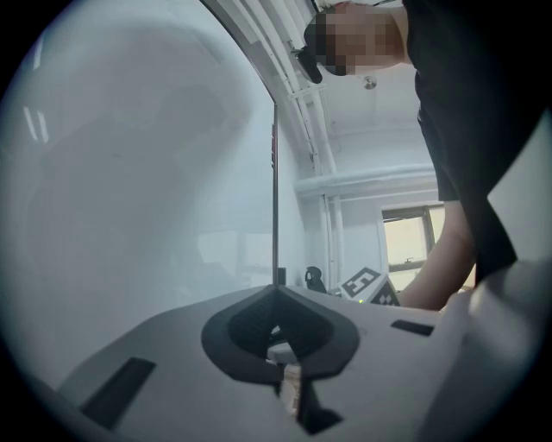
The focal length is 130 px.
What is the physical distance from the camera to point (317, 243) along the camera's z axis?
1.856 meters

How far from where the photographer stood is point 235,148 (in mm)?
186

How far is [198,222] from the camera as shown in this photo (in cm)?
12.4

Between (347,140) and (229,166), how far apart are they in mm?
2548

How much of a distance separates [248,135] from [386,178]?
1755 millimetres

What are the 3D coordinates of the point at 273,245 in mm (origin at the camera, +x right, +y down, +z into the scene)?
(-5, 51, 269)

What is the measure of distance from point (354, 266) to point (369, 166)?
152.6 centimetres

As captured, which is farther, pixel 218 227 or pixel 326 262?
pixel 326 262

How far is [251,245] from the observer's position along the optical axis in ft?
0.670

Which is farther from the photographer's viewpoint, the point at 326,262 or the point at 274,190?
the point at 326,262

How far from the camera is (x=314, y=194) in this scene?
178.5cm

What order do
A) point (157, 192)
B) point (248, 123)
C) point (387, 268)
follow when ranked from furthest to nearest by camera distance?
point (387, 268), point (248, 123), point (157, 192)

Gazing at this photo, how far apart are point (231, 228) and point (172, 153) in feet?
0.361

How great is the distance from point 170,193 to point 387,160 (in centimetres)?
257.6

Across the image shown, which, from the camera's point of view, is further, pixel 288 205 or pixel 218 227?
pixel 288 205

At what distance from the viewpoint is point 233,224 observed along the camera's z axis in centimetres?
17.2

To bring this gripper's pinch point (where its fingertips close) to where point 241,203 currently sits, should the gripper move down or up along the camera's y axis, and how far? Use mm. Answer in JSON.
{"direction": "up", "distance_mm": 81}

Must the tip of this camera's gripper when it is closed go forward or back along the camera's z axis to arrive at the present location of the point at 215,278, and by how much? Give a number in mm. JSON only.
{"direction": "forward", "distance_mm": 24}

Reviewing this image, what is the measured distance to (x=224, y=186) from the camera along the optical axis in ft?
0.530

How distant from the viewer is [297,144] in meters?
2.158

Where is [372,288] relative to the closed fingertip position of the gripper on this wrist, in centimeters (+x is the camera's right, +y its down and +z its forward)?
(10.3, 2.5, 1.0)

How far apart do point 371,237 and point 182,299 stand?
2.067 m

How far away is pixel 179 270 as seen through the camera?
9.9 centimetres

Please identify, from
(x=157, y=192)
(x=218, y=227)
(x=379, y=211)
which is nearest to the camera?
(x=157, y=192)

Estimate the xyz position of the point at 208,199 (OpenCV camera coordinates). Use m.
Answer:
(-0.077, -0.024, 0.136)

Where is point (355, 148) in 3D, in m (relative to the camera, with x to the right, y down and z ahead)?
(1.336, -1.231, 1.819)

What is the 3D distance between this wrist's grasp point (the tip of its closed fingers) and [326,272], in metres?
1.702
